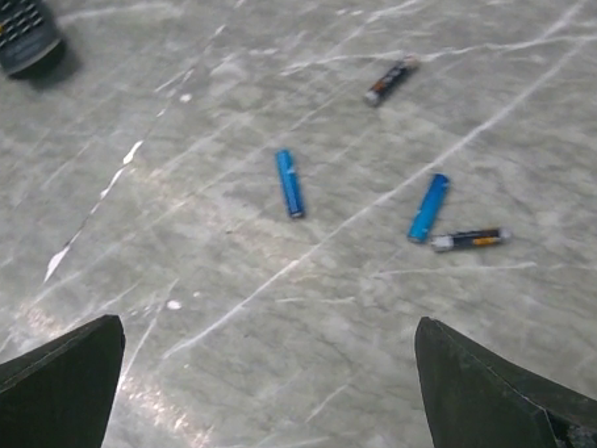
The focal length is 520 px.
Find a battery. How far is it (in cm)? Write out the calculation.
Position in the image: (404, 67)
Edge pixels: (367, 102), (416, 57)
Apparent size = sqrt((416 - 367)**2 + (102 - 57)**2) = 67 px
Physical size ~ 4.3 cm
Depth = focal length * physical size / apparent size = 520 * 4.3 / 67 = 33.4 cm
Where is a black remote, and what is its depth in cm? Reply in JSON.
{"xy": [19, 25], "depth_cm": 35.4}
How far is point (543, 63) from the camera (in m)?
0.325
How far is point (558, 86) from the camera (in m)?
0.321
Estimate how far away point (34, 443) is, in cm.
9.9
